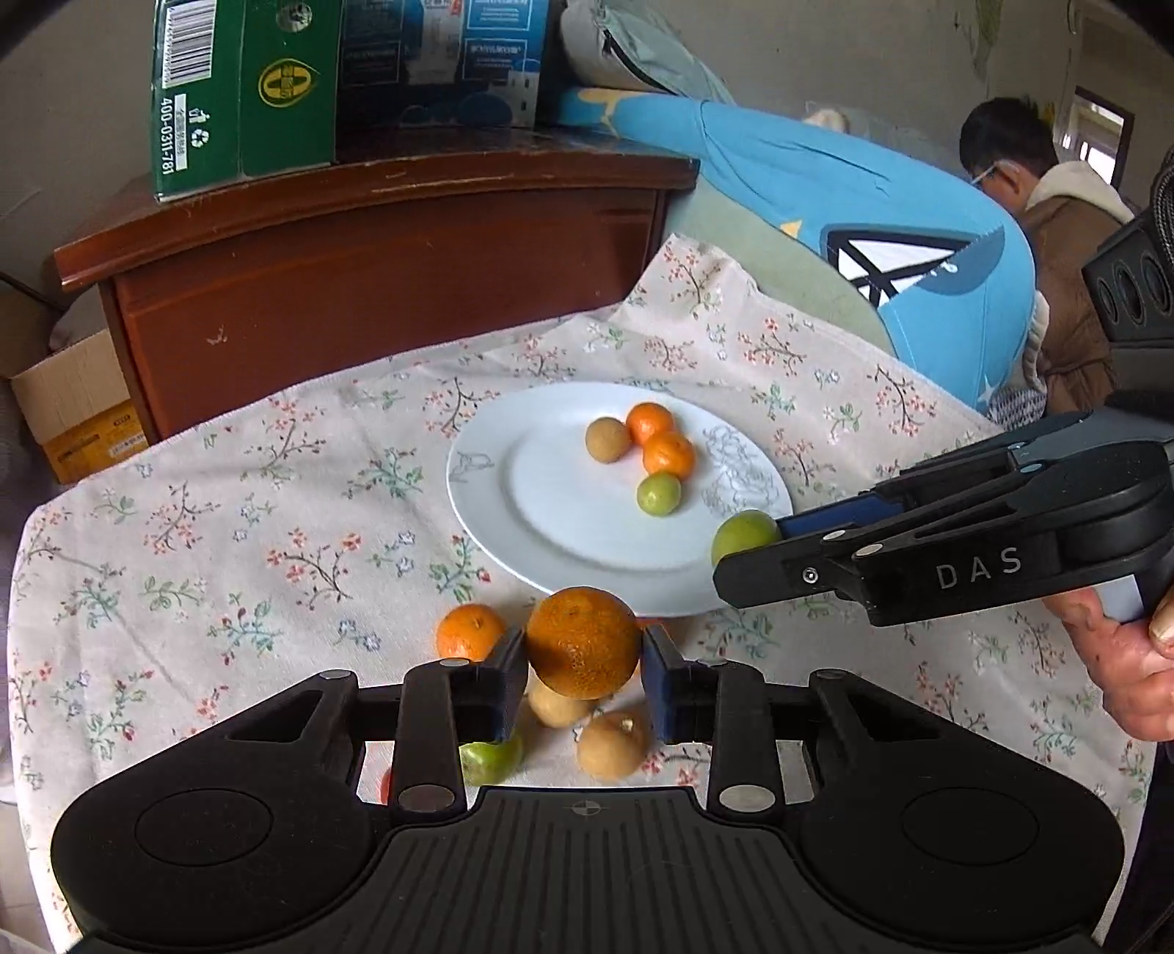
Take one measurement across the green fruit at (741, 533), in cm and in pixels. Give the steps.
Real size ~ 2.5 cm
Endpoints: (711, 545), (774, 521)
Size in pixels = sqrt((774 - 711)**2 + (545 - 521)**2) = 67 px
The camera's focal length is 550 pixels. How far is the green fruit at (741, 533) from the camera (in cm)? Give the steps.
Distance from the camera = focal length * real size / size in pixels = 550 * 2.5 / 67 = 20.5 cm
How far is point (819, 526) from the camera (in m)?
0.191
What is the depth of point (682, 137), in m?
0.411
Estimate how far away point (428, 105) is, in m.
0.445
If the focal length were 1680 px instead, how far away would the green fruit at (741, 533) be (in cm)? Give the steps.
Distance from the camera = focal length * real size / size in pixels = 1680 * 2.5 / 67 = 62.7 cm
